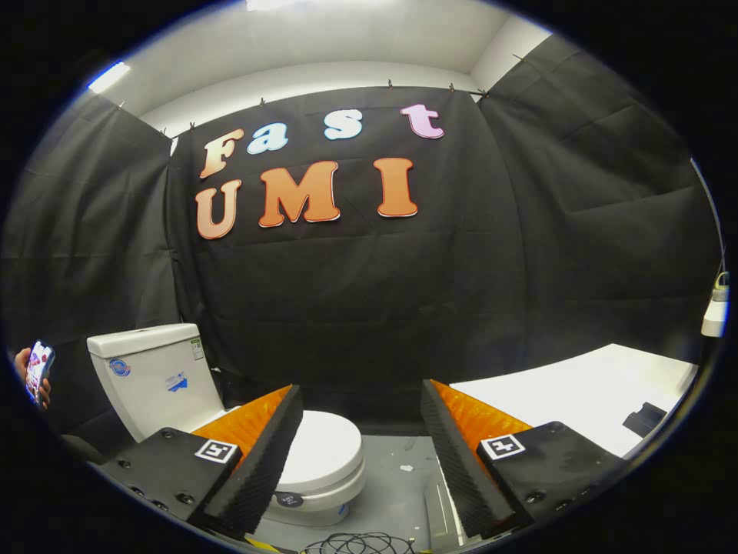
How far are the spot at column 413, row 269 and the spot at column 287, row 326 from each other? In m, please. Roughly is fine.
0.68 metres
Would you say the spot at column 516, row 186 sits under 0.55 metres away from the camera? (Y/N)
N
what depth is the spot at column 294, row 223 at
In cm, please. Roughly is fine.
116 centimetres
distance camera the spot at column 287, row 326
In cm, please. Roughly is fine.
117 centimetres
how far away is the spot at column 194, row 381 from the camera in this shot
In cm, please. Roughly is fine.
57 centimetres
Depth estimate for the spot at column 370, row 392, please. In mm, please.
1118 millimetres
